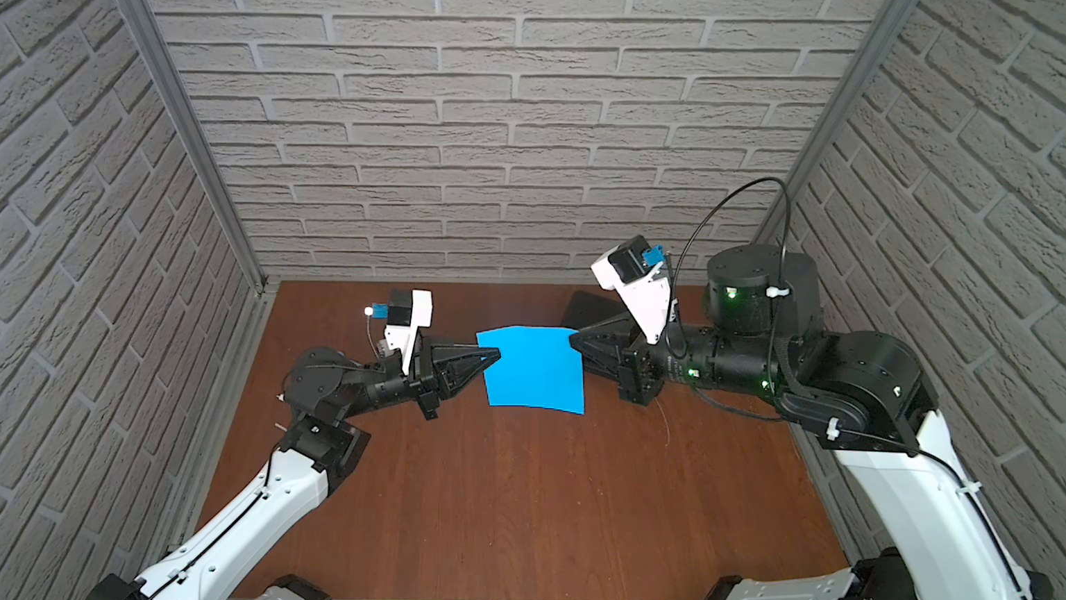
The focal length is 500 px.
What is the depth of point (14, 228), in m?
0.595
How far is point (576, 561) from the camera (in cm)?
83.2
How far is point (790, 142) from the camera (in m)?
0.985
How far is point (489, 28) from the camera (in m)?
0.829
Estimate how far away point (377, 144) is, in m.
0.993
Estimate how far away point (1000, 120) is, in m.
0.640
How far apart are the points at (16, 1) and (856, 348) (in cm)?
94.2
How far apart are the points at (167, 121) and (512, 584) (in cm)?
100.5
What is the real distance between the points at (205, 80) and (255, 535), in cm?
81.6
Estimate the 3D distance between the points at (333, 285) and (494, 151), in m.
0.509
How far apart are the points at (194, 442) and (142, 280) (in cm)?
35.2
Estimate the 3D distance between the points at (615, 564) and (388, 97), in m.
0.905
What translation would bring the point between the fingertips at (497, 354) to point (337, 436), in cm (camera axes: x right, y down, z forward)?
-18.3, 9.3, -1.4
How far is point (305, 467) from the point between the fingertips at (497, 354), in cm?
24.4
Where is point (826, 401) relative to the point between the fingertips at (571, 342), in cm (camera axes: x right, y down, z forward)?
14.0, 3.8, -19.8
